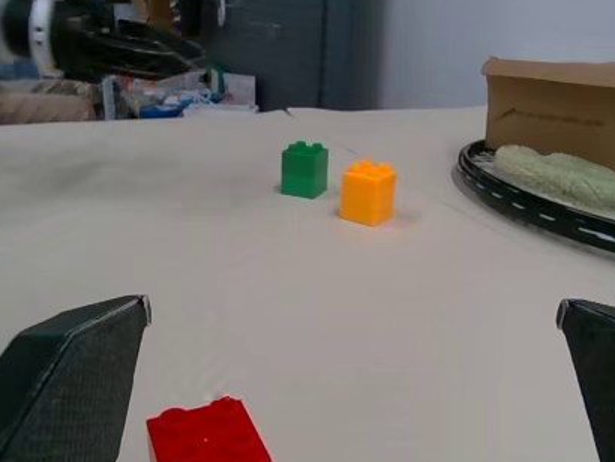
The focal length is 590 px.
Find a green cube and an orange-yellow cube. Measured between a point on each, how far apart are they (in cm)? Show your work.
Green cube: pixel (303, 161), depth ≈ 48.7 cm
Orange-yellow cube: pixel (366, 198), depth ≈ 44.0 cm
Offset in the image plane ≈ 6.0 cm
Depth offset = 48.7 - 44.0 = 4.7 cm
Straight-line distance = √(offset in the image plane² + depth offset²) = √(6.0² + 4.7²) = 7.6 cm
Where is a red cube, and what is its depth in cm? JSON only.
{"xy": [210, 456], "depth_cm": 16.9}
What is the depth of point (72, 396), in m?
0.071
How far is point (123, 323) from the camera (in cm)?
9.2
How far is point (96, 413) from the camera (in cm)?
7.9
